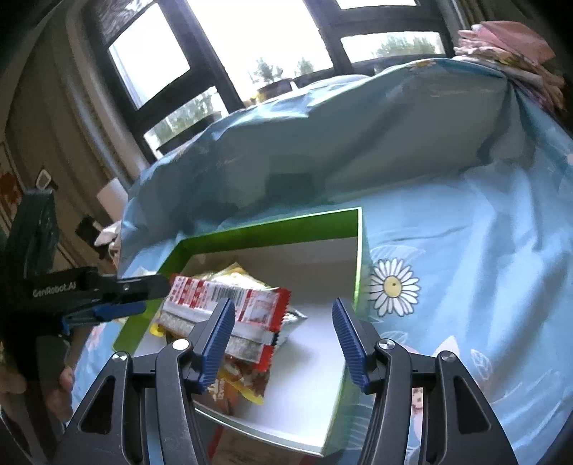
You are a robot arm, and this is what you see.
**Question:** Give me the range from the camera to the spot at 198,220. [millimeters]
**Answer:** 481

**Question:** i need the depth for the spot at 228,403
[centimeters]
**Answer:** 15.0

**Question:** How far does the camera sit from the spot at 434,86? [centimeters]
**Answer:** 26.5

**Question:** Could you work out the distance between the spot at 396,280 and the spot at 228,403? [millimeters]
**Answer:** 197

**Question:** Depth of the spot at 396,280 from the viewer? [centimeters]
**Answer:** 20.3

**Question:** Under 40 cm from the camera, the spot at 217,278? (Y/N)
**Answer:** Y

